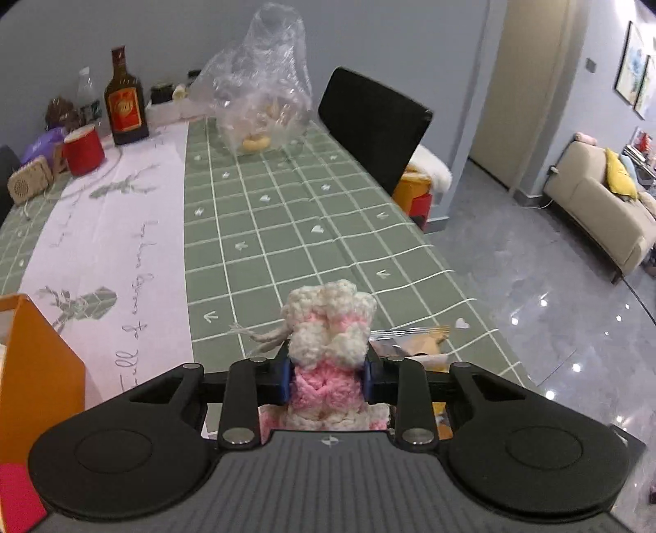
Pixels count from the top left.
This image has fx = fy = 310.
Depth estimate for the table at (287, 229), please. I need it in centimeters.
About 39.3 cm
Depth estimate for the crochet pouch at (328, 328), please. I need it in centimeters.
About 13.1 cm
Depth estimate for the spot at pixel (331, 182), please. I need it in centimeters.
About 47.9 cm
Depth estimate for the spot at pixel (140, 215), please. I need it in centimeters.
About 39.6 cm
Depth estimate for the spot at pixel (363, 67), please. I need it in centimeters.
About 84.2 cm
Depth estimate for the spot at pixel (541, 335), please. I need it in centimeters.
About 118.3 cm
